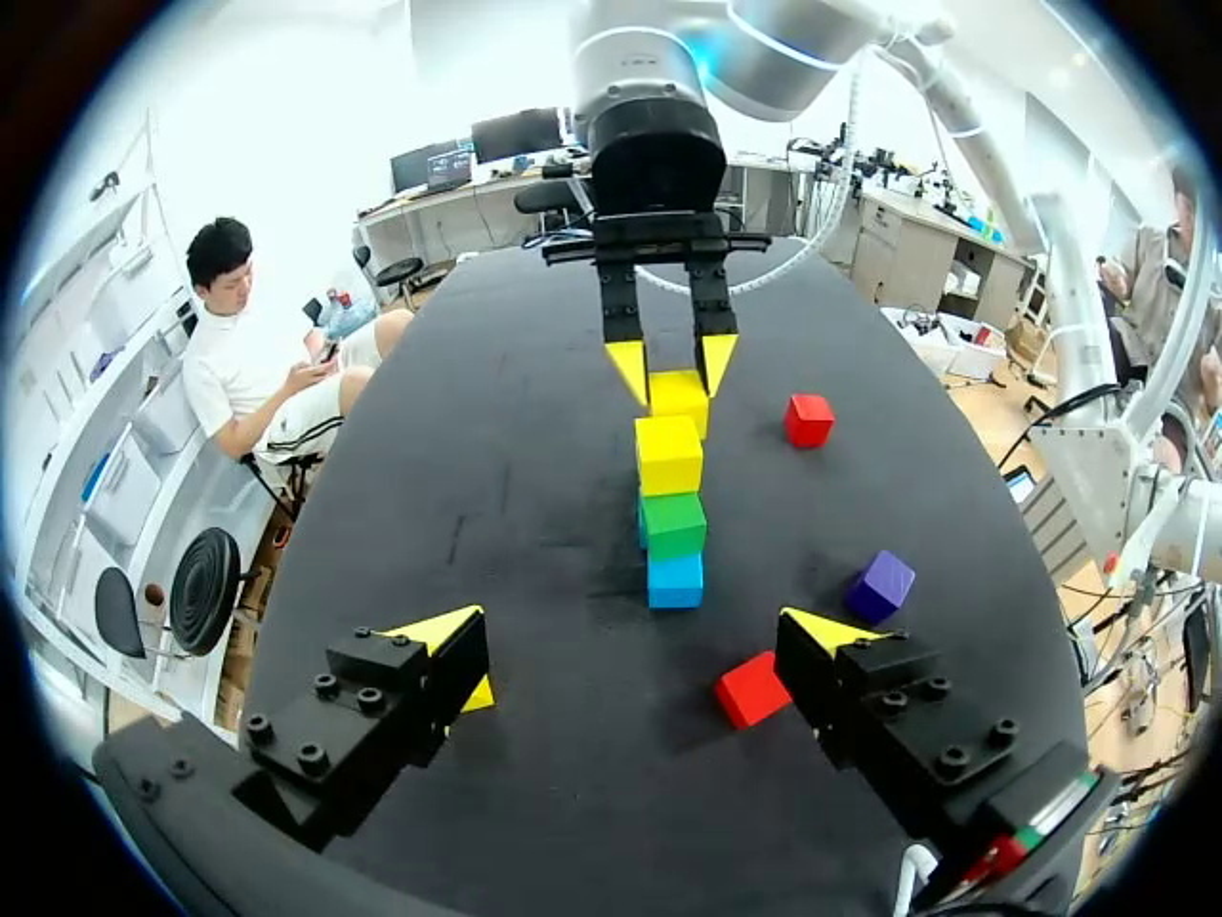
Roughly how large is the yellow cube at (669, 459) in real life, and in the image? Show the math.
Physical span ≈ 3.9 cm
Edge pixels: (669, 417), (669, 493)
Span in the image = 493 - 417 = 76 px
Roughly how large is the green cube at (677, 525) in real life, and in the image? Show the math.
Physical span ≈ 3.1 cm
Edge pixels: (644, 529), (705, 523)
Span in the image = √((705 - 644)² + (529 - 523)²) = 61 px
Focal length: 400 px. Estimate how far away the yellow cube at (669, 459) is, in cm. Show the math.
Depth = focal length × physical span / span in the image = 400 × 3.9 / 76 = 20.5 cm
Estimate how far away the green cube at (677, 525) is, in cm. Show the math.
Depth = focal length × physical span / span in the image = 400 × 3.1 / 61 = 20.3 cm
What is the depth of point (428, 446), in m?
0.33
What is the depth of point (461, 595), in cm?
24.0
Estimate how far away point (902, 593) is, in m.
0.19
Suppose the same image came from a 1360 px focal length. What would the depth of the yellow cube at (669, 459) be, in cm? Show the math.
Depth = focal length × physical span / span in the image = 1360 × 3.9 / 76 = 69.8 cm
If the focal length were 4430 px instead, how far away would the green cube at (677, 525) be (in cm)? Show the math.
Depth = focal length × physical span / span in the image = 4430 × 3.1 / 61 = 225.1 cm
